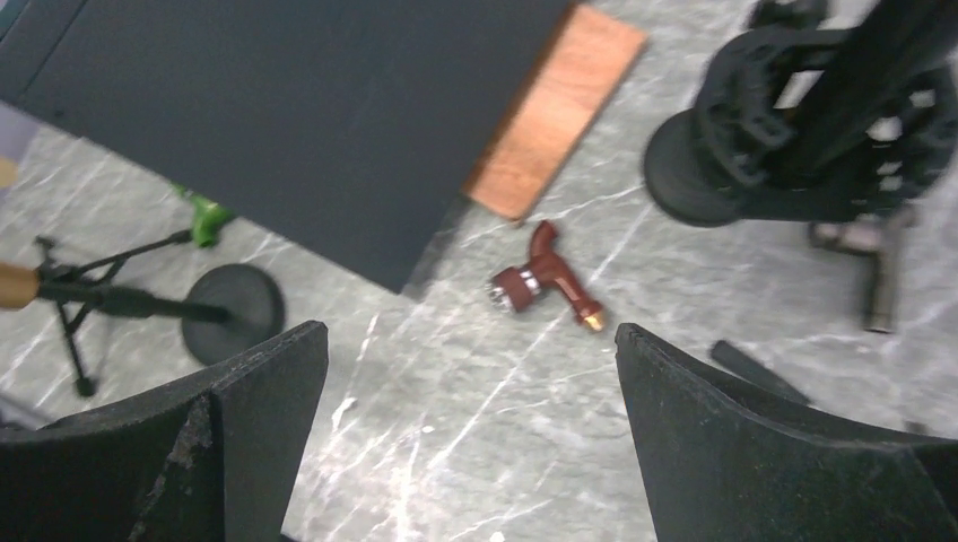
Where is the brown nozzle at (520, 282) left-right relative to the gripper fingers, and how far? In centimetres, please. Leave out the unit. Use signs: + is right.
3.2

Could you tell me how far to the left or right the shock-mount stand at (749, 158) is from the fingers? In centimetres, please. Leave out the unit. Positive means right.
11.6

Tell me the sideways distance I'd have to cover to line up with the small black tripod stand at (231, 311). In centimetres, please. Leave out the unit. Positive means right.
-24.6

